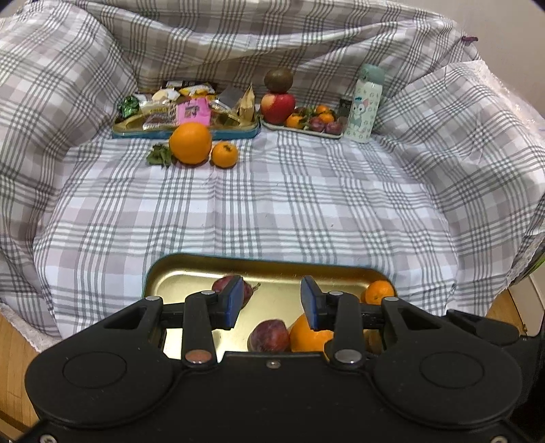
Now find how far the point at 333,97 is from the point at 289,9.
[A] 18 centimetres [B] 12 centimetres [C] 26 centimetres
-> [C]
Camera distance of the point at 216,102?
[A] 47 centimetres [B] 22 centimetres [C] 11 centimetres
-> [A]
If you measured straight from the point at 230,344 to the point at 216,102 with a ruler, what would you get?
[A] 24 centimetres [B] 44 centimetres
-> [B]
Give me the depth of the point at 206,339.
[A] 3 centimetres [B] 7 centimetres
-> [B]
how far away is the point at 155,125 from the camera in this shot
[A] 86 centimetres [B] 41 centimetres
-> [B]
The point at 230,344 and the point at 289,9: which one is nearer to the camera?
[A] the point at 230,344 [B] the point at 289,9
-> [A]
